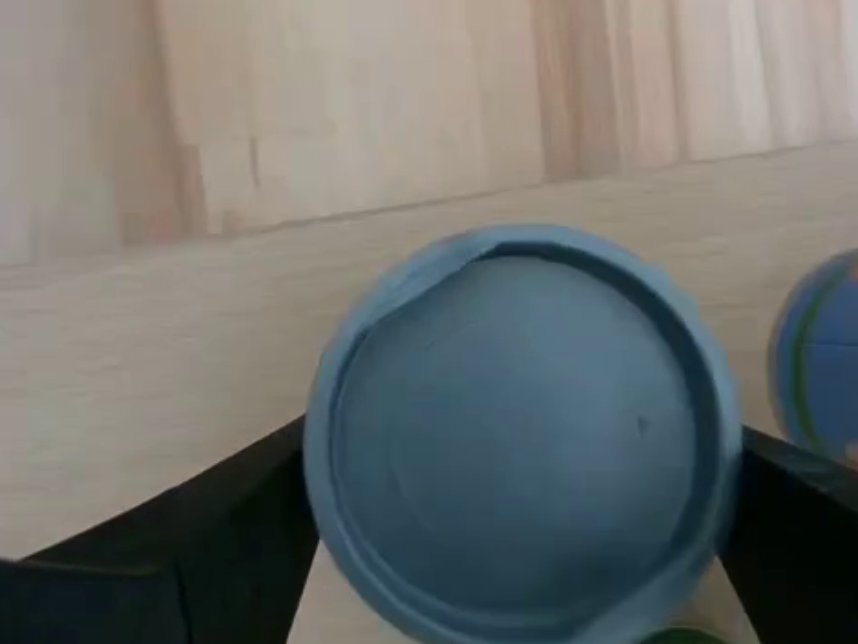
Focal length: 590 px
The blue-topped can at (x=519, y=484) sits 2.4 centimeters from the gripper's fingertips.
